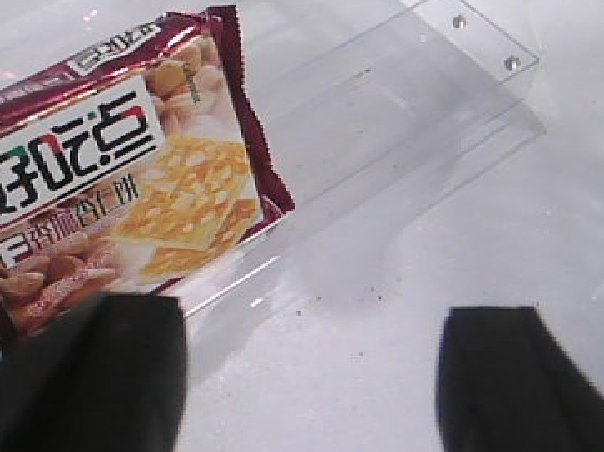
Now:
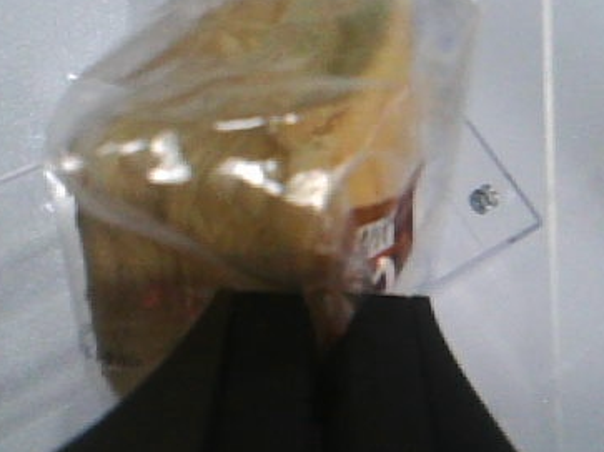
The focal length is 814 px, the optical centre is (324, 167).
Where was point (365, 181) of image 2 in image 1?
out of view
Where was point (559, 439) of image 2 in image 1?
[551, 65]
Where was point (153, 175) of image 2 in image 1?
out of view
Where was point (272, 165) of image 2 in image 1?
out of view
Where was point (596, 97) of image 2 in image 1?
out of view
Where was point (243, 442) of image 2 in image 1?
on the gripper
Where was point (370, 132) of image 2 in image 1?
out of view
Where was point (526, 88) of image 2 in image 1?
out of view
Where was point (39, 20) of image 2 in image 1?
out of view
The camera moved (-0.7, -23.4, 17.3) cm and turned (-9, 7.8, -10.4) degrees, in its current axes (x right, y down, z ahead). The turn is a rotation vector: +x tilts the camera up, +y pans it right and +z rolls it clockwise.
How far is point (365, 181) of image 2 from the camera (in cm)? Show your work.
In image 1: out of view, so can't triangulate
Depth by eye ~ 13.7 cm
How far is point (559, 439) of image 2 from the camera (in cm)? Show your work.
In image 1: (551, 65)
Lens distortion: small
With the camera's turn undone = (551, 65) rotated by (9, -7.8, 10.4) degrees = (466, -30)
Shift in y = -30 - 439 = -469 px
Pixels from centre = -30 - 167 = -197 px
Depth = (focal length * move down - pixels from centre * move ahead) / shift = (814 * (-23.4) - (-197) * 17.3) / (-469) = (-19047.6 - (-3408.1)) / (-469) = -15639.5 / (-469) = 33.3 cm
